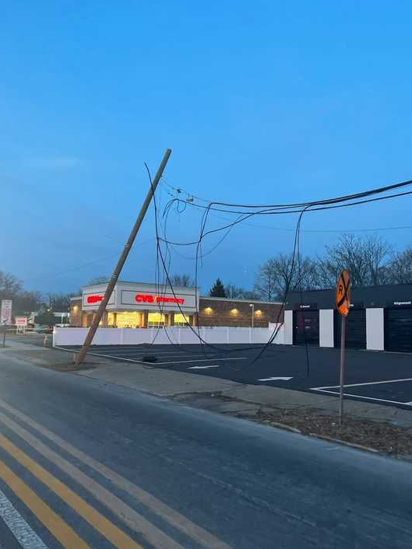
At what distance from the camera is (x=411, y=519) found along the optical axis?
15.0 feet

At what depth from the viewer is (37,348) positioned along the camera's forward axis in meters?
30.8

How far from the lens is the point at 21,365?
20.0 metres

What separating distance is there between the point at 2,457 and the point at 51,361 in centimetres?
1716

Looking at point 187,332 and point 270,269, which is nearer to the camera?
point 187,332

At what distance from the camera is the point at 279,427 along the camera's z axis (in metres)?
8.82

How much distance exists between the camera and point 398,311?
1415 inches

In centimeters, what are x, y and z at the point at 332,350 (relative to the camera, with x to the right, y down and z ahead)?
(948, 569, 3608)

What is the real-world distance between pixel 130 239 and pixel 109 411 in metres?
11.0

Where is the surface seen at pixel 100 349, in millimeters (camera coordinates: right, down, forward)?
(-6754, 4813, 31070)

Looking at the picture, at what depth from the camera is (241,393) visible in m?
13.0

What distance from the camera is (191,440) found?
753cm

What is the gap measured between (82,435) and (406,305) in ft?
106

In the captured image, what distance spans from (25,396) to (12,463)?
565cm

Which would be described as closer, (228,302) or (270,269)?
(228,302)

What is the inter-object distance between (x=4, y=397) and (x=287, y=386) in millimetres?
7913

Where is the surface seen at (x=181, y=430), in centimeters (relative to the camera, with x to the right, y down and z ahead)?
(-42, 267, 826)

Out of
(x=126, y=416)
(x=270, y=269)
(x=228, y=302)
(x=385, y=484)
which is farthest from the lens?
(x=270, y=269)

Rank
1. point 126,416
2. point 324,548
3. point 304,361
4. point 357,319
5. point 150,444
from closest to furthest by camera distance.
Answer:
point 324,548
point 150,444
point 126,416
point 304,361
point 357,319

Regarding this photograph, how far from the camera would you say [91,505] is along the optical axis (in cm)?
462

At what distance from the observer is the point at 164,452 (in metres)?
6.71

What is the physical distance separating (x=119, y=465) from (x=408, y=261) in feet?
187

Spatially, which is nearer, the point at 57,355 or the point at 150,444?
the point at 150,444
